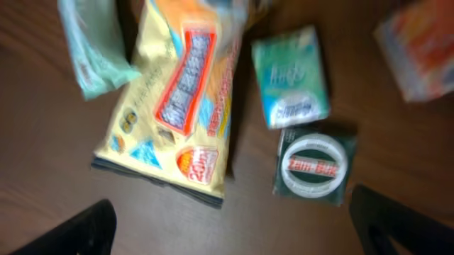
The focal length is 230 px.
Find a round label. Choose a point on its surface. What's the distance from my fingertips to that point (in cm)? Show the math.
Where the fingertips would meet: pixel (224, 211), depth ≈ 9.5 cm
Round label: pixel (316, 142), depth ≈ 20.5 cm
Forward = object depth - fingertip depth = 20.5 - 9.5 = 11.0 cm
Right of the fingertips ≈ 8.1 cm
Down from the fingertips ≈ -2.1 cm
Distance = √(forward² + right² + down²) = √(11.0² + 8.1² + (-2.1)²) = 13.8 cm
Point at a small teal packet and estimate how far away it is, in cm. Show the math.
Position in the image: (286, 55)
Opposite edges: (282, 36), (300, 123)
Apparent span = √((300 - 282)² + (123 - 36)²) = 89 px
Actual span ≈ 7.6 cm
Distance = focal length × actual span / apparent span = 230 × 7.6 / 89 = 19.6 cm
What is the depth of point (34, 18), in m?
0.253
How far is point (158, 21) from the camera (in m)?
0.204
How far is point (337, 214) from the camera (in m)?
0.235
